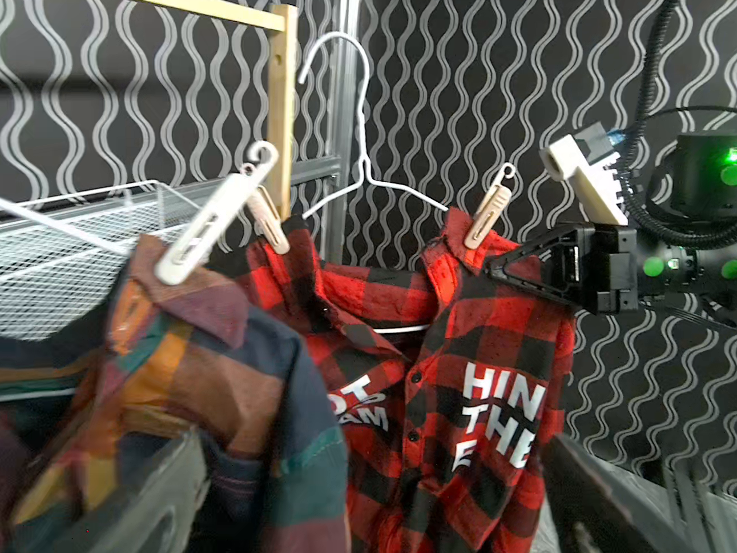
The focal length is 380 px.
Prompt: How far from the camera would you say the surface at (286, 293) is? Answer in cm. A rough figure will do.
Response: Around 35 centimeters

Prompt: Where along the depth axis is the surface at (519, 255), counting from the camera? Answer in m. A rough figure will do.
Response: Around 0.36 meters

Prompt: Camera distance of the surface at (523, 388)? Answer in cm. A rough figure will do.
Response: Around 38 centimeters

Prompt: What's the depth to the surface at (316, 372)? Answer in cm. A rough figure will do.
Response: Around 22 centimeters

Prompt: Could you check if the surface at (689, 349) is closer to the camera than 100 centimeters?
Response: Yes

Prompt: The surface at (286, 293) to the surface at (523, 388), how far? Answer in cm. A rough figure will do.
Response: Around 24 centimeters

